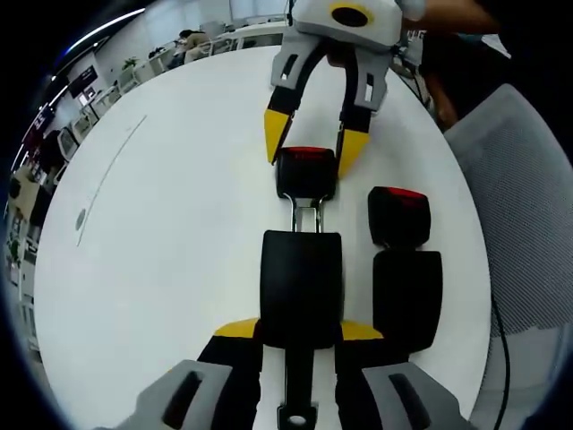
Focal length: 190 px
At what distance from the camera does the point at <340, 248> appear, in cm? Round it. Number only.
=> 11
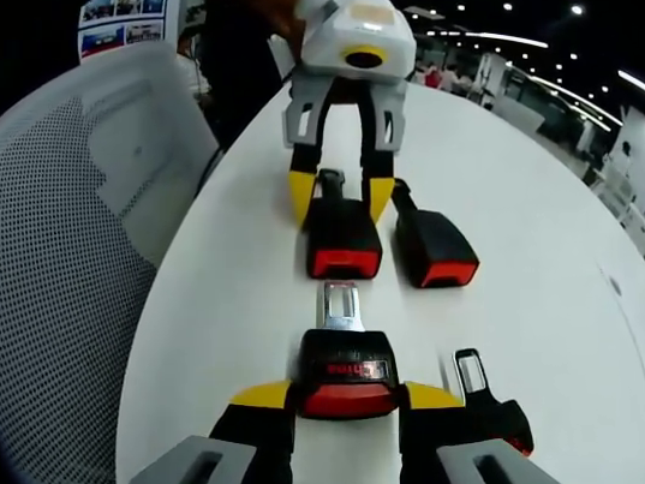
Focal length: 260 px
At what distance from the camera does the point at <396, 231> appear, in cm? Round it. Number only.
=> 23
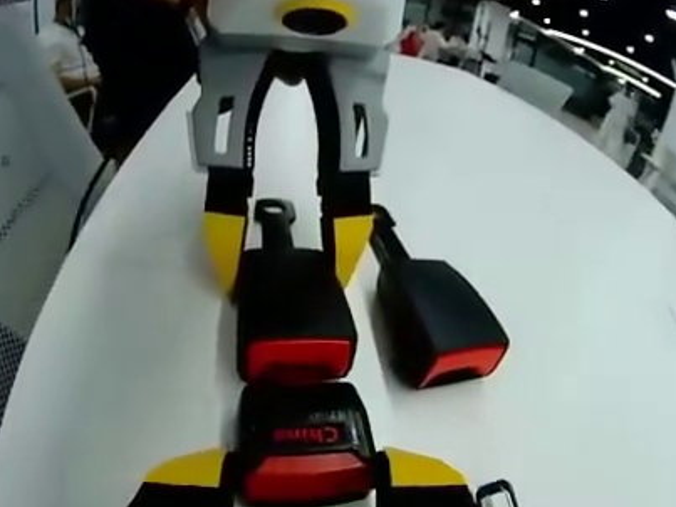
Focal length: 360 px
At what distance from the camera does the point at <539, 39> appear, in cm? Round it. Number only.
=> 414
